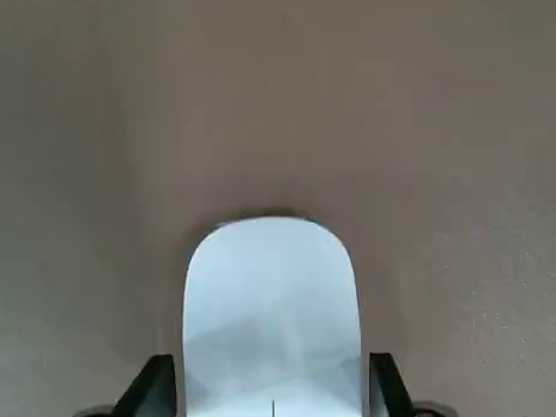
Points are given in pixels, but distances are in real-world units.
[INFO] d(the spot at <164, 218>, the spot at <482, 38>): 133 mm.
[INFO] distance camera to the spot at <367, 241>: 168 mm.
[INFO] distance from the spot at <367, 241> to the spot at <330, 372>: 48 mm.
[INFO] the spot at <472, 112> distance to camera: 164 mm.
